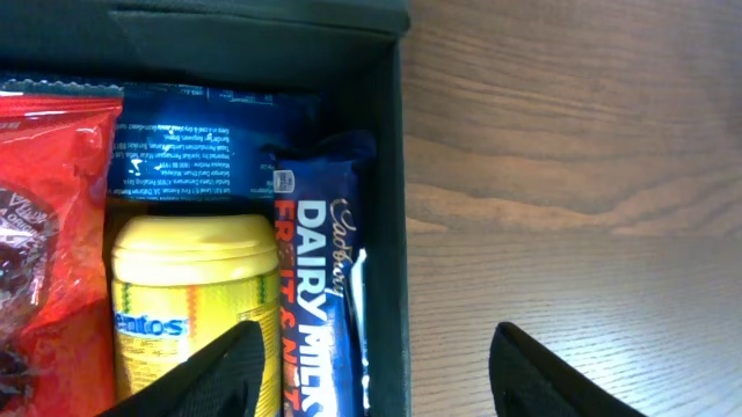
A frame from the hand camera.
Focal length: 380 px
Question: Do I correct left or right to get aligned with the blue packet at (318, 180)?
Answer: left

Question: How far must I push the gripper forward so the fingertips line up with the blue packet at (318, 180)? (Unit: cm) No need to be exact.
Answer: 5 centimeters

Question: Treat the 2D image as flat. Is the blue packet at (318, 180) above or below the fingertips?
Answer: above

